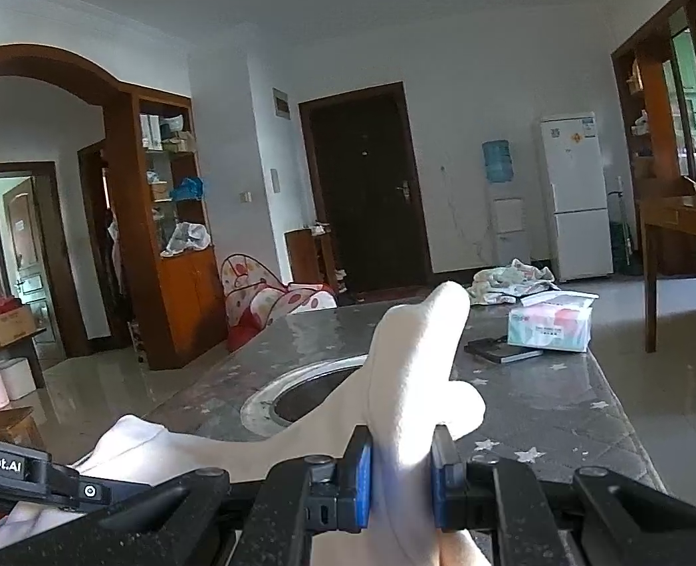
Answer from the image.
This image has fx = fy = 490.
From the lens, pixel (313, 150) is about 483cm away.
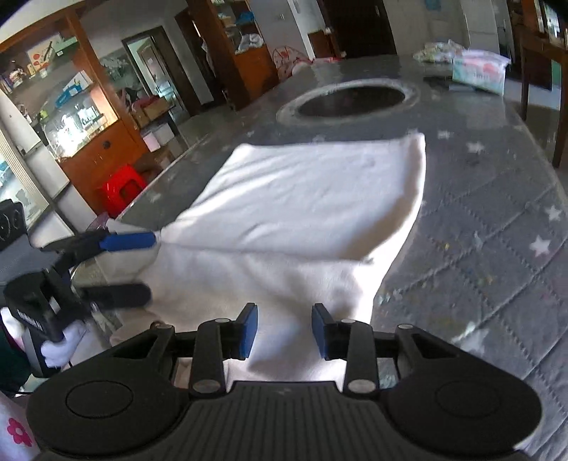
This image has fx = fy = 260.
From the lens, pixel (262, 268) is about 21cm away.
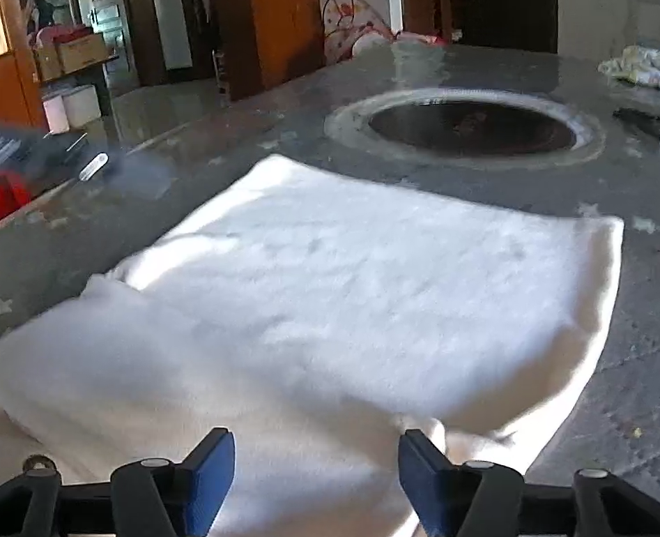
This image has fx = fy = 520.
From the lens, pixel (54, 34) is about 339cm away.
